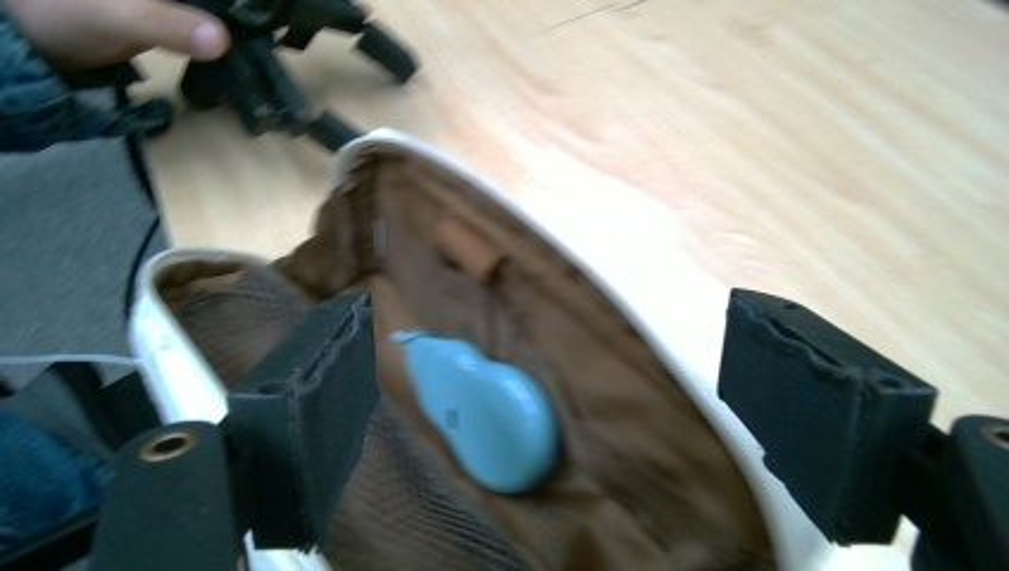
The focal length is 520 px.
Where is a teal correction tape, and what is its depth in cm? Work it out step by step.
Position in the image: (484, 403)
Opposite edges: (437, 335), (540, 481)
Span in the image = sqrt((540 - 437)^2 + (481 - 335)^2) = 179 px
Actual span: about 7.3 cm
Depth = focal length * actual span / span in the image = 520 * 7.3 / 179 = 21.2 cm
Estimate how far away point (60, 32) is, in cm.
26.5
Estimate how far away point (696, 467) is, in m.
0.143
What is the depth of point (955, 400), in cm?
23.4
